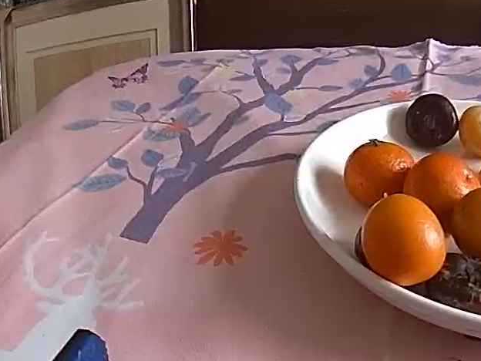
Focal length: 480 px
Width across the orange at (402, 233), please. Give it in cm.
Maybe 4 cm.
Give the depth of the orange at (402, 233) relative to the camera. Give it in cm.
Approximately 20 cm.
